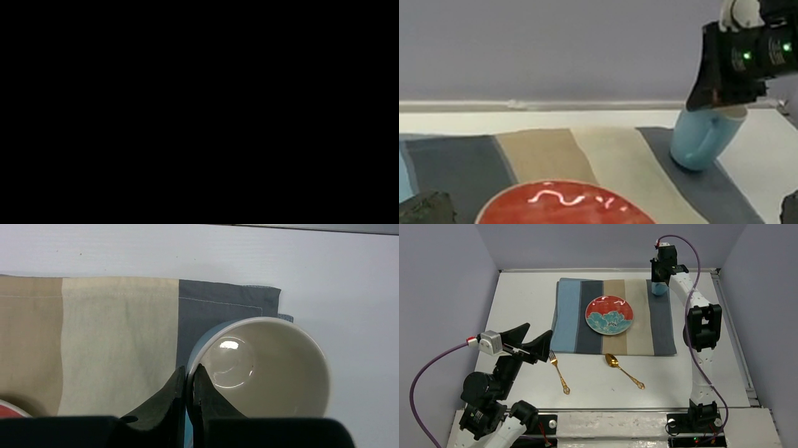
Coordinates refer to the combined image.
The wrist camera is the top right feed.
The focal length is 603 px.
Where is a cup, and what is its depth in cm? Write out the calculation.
Location: (702, 141)
Edge pixels: (671, 143), (734, 137)
Size in pixels = sqrt((734 - 671)^2 + (143 - 137)^2) = 63 px
True size ≈ 8.4 cm
Distance from the camera = focal length * true size / size in pixels = 603 * 8.4 / 63 = 80.4 cm
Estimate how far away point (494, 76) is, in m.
0.832
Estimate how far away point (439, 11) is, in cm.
73.8
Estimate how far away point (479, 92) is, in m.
0.838
